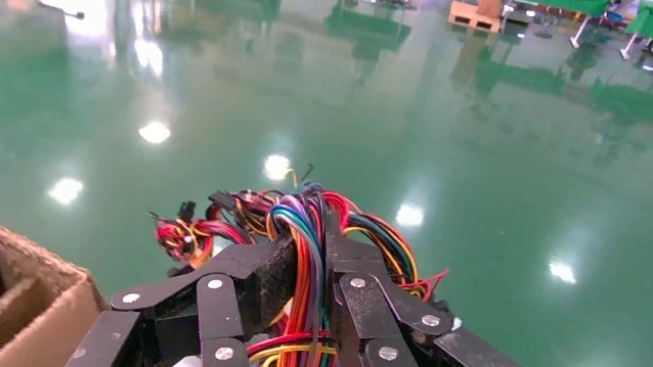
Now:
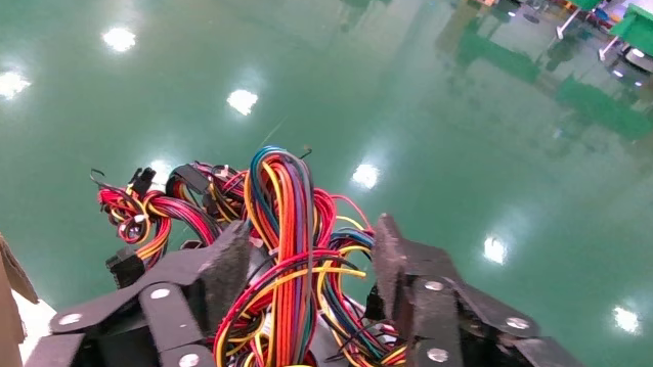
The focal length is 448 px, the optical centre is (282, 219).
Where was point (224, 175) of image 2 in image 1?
[248, 197]
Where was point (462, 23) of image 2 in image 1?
[473, 53]
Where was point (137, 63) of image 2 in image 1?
[175, 147]
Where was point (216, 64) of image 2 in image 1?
[246, 136]
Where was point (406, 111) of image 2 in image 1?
[434, 145]
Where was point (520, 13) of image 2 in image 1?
[530, 33]
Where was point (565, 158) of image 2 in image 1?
[610, 160]
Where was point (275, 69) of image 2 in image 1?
[301, 129]
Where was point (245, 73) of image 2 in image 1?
[273, 138]
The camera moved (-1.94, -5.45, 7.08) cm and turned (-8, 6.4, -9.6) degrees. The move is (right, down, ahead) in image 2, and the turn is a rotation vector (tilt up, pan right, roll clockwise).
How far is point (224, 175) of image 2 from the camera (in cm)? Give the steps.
Same point in image 1: (248, 197)
Lens distortion: small
Corrected for the turn = (248, 197) rotated by (8, -6.4, 9.6) degrees = (206, 123)
Disparity in y = 123 - 175 = -52 px
Pixels from centre = 123 - 219 = -96 px
Depth = (focal length * move down - pixels from centre * move ahead) / disparity = (448 * (-5.45) - (-96) * 7.08) / (-52) = (-2441.6 - (-679.68)) / (-52) = -1761.92 / (-52) = 33.9 cm
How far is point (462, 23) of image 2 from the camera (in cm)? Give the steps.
Same point in image 1: (473, 53)
Lens distortion: small
Corrected for the turn = (473, 53) rotated by (8, -6.4, 9.6) degrees = (456, 19)
Disparity in x = 456 - 462 = -6 px, too small to triangulate
Depth: about 386.4 cm
